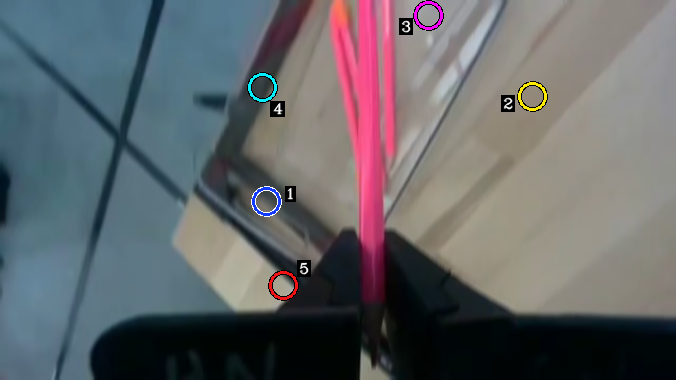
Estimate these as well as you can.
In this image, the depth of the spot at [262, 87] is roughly 0.37 meters.
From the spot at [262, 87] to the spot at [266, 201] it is 0.12 meters.
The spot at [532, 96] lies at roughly 0.27 meters from the camera.
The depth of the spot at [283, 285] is 0.40 meters.
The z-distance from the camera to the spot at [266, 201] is 0.38 meters.
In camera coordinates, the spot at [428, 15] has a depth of 0.29 meters.
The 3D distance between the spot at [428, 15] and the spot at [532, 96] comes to 0.11 meters.
